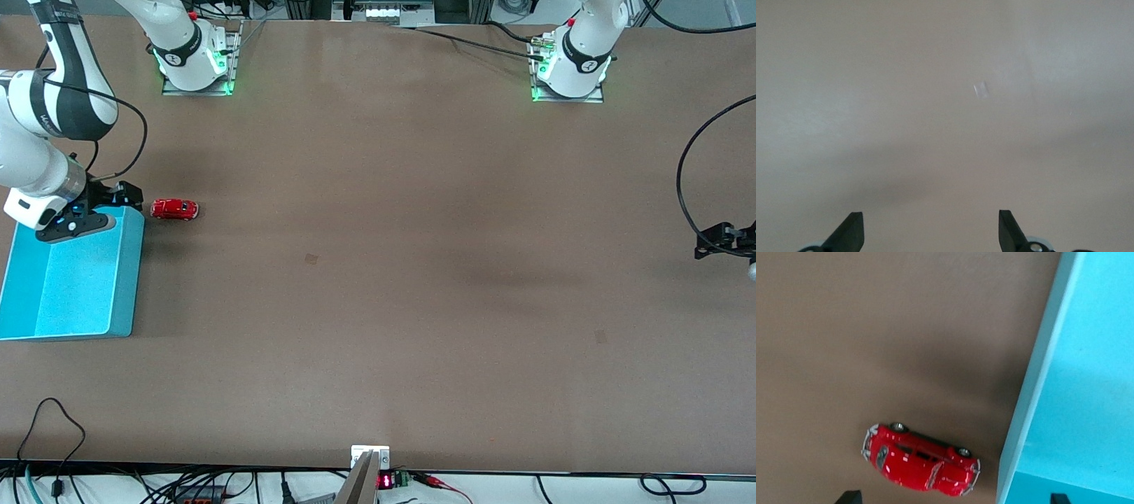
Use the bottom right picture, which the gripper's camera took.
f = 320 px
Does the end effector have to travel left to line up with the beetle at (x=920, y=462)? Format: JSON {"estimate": true}
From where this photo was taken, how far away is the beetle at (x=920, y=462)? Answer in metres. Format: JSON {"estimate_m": 0.292}
